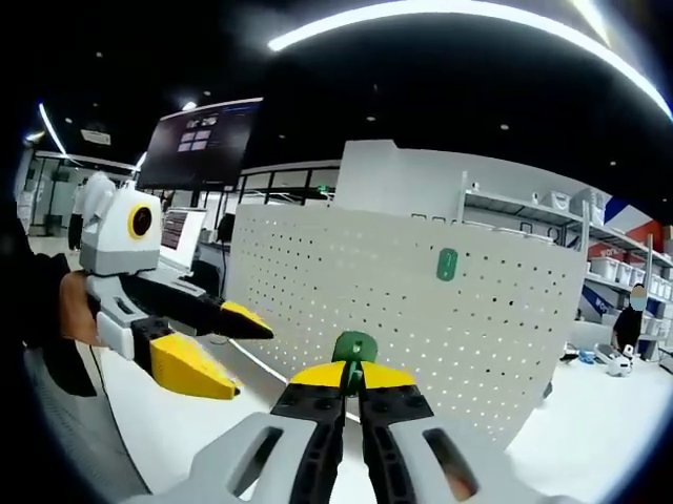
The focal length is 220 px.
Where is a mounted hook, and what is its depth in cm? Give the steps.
Pixel: (447, 264)
Endpoints: (444, 281), (450, 247)
Span in the image = √((450 - 444)² + (281 - 247)²) = 35 px
Real span ≈ 4.6 cm
Depth = focal length × real span / span in the image = 220 × 4.6 / 35 = 28.9 cm
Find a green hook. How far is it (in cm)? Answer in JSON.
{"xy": [354, 350], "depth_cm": 12.3}
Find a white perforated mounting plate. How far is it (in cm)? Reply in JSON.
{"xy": [421, 326], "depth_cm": 29.5}
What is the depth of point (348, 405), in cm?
34.4
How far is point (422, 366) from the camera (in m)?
0.289
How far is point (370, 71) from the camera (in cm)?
167.6
